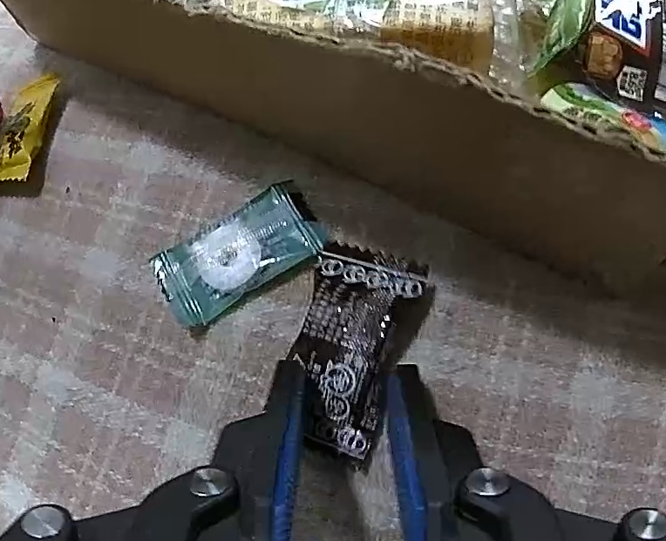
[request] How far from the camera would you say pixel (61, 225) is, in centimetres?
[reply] 16 centimetres.
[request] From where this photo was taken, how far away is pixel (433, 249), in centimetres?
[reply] 14 centimetres.
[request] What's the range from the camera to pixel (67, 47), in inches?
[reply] 7 inches.
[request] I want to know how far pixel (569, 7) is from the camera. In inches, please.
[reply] 5 inches.
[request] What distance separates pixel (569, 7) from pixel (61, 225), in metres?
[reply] 0.17 metres.
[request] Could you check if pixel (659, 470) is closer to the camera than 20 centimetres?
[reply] Yes.
